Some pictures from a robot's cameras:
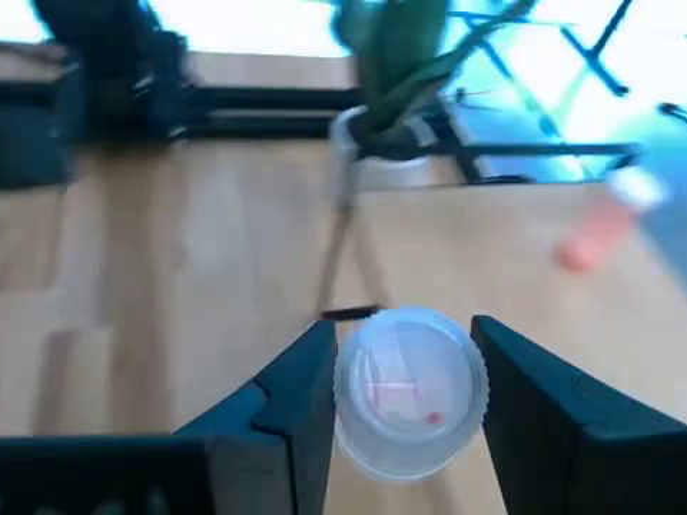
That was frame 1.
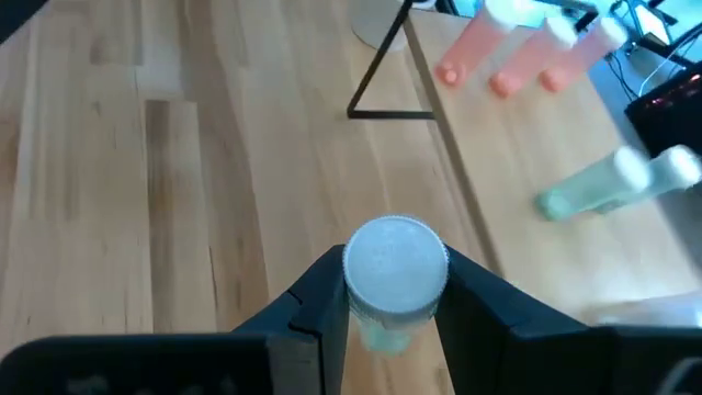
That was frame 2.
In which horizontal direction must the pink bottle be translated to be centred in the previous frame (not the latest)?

left

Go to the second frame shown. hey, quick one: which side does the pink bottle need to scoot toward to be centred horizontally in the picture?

left

